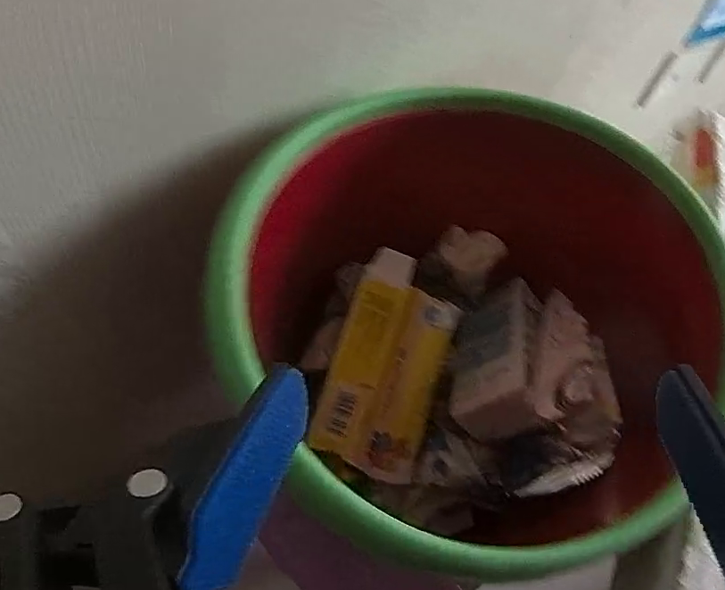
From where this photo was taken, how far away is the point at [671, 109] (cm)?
Its depth is about 64.8 centimetres.
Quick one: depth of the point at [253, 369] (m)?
I'd estimate 0.188 metres.
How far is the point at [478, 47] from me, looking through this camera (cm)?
About 30.7 centimetres.
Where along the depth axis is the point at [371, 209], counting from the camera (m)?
Around 0.324 metres.
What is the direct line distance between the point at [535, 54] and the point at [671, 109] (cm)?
Just about 44.1 centimetres.
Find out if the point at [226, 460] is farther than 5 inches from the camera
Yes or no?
no
